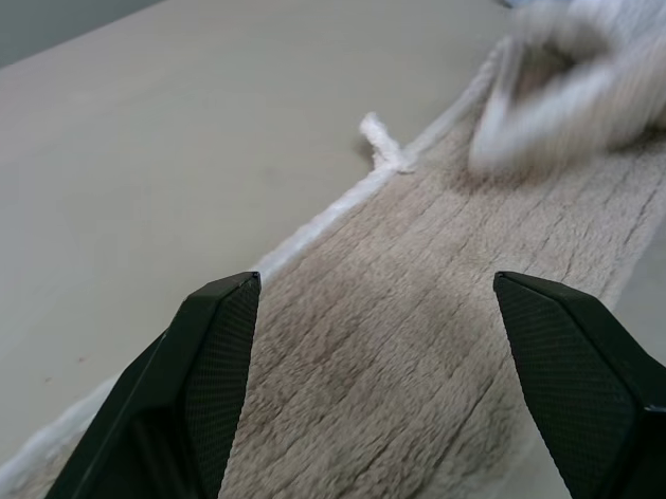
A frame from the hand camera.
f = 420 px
In this photo, does the spot at pixel (455,303) lie less than 20 cm from the point the shot was taken from? yes
In this photo, does the spot at pixel (577,383) lie less than 10 cm from the point the shot was taken from? yes
In this photo, does the spot at pixel (414,216) lie less than 28 cm from the point the shot was taken from? yes
In this photo, does the spot at pixel (538,247) lie less than 9.3 cm from the point the shot was taken from? no
In this photo, does the spot at pixel (359,453) lie less than 6 cm from the point the shot was taken from? no
In this photo, does the spot at pixel (493,225) lie less than 8 cm from the point the shot was taken from? no
